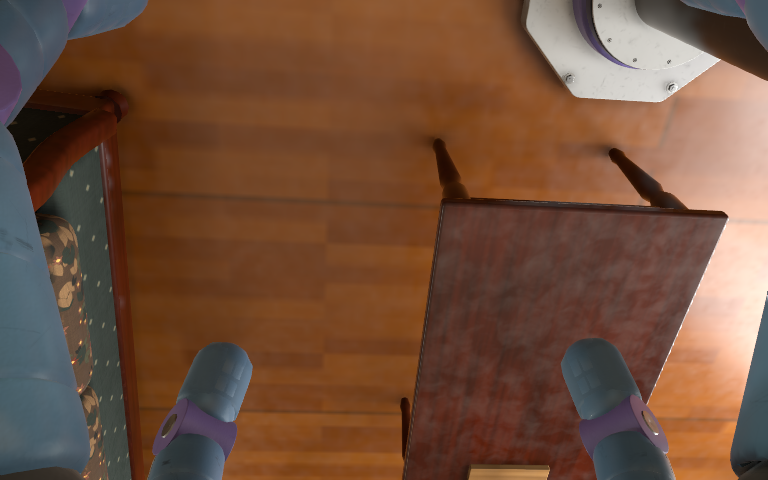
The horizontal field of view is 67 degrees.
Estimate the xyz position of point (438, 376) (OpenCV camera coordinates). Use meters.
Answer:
(0.120, 0.300, 1.264)

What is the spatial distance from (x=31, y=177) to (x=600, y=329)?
43.44 inches

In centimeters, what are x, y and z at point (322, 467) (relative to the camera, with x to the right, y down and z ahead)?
(-22.0, 81.2, 205.2)

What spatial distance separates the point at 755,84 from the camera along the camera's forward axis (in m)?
1.383

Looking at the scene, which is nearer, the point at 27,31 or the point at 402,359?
the point at 27,31

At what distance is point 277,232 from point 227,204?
0.149m

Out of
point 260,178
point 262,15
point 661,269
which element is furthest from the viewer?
point 260,178

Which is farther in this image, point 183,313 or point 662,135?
point 183,313

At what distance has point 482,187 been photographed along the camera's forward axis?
1497 mm

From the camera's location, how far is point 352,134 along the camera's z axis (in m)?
1.406

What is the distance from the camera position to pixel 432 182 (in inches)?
58.40

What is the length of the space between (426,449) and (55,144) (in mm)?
1035

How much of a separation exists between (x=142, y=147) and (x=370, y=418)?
112.1cm

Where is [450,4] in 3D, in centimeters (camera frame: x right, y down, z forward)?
(14.6, -51.6, 126.0)

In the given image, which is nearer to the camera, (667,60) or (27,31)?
(27,31)

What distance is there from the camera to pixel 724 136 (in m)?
1.450

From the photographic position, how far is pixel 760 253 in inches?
64.71

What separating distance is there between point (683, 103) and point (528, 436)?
35.06 inches

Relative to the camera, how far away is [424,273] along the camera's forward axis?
64.22 inches

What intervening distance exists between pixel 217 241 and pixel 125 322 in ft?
1.066

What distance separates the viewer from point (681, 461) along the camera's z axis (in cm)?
211.9

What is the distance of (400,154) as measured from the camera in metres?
1.439

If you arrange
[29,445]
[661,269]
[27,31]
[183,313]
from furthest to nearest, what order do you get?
[183,313] → [661,269] → [27,31] → [29,445]
